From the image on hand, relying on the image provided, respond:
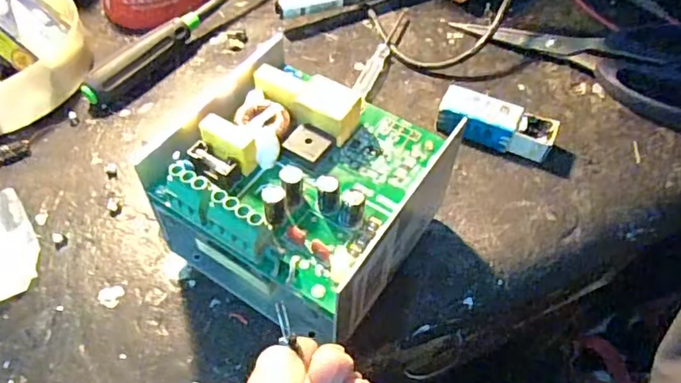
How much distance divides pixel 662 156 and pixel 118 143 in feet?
1.109

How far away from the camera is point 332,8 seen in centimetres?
41.5

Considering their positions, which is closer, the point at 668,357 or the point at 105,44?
the point at 668,357

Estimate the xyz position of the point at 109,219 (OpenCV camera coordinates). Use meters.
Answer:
(-0.136, 0.017, 0.314)

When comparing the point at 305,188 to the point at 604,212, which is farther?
the point at 604,212

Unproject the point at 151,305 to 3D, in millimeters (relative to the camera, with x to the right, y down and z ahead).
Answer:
(-101, 60, 285)

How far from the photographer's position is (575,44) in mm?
387

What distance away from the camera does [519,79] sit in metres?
0.385

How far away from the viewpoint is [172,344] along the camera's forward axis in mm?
274

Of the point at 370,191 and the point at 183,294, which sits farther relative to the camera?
the point at 183,294

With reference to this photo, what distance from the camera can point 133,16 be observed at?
412 mm

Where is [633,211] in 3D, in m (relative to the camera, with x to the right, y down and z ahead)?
(0.167, 0.011, 0.329)

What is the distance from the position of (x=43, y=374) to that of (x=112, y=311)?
1.69 inches

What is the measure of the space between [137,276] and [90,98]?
0.141 metres

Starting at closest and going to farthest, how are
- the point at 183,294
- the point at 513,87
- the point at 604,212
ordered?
the point at 183,294 → the point at 604,212 → the point at 513,87

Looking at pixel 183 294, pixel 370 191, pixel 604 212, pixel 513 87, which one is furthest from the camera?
pixel 513 87

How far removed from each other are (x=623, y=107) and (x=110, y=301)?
1.098ft

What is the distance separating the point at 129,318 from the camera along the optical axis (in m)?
0.280

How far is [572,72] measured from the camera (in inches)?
15.22

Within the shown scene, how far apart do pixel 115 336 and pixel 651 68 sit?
367mm

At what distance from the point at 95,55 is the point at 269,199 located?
26.7 centimetres

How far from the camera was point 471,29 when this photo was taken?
0.410 meters

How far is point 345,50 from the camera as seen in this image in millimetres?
404
